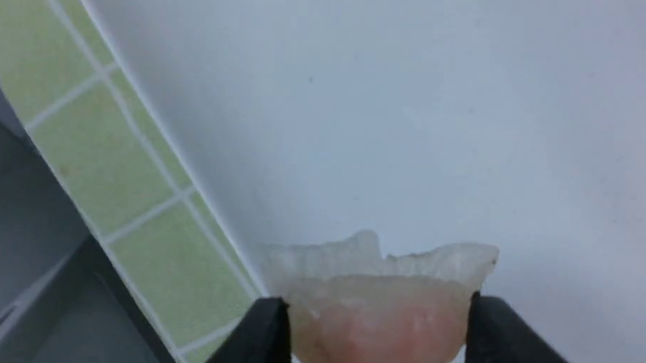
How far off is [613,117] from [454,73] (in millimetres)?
43

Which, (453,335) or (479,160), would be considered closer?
(453,335)

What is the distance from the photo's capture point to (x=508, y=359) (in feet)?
0.29

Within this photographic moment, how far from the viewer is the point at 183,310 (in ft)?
0.71

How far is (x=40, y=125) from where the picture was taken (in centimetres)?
21.7

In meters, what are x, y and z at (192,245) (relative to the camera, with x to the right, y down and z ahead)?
(-0.042, 0.021, 0.211)

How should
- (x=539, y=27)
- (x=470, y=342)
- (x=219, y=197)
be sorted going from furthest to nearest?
(x=219, y=197) > (x=539, y=27) > (x=470, y=342)

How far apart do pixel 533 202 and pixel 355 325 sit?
0.08 m

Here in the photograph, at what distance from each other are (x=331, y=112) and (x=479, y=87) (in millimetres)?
43

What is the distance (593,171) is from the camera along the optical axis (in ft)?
0.55

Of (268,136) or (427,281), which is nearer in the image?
(427,281)

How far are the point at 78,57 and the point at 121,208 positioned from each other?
50mm

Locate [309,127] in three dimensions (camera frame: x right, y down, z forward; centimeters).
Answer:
(-0.4, -1.6, 19.2)

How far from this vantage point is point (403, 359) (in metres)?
0.12

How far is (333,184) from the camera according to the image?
192mm

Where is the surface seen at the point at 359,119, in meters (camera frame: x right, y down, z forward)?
(0.011, -0.018, 0.186)

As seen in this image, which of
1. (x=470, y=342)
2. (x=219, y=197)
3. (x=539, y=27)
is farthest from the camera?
(x=219, y=197)

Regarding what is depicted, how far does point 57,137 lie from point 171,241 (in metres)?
0.05

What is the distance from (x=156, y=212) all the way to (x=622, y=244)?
0.14 m

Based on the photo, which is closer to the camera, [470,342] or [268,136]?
[470,342]

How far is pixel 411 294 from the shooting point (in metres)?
0.12

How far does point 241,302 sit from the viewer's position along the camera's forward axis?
20.9 cm

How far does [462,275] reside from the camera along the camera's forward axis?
0.402 feet
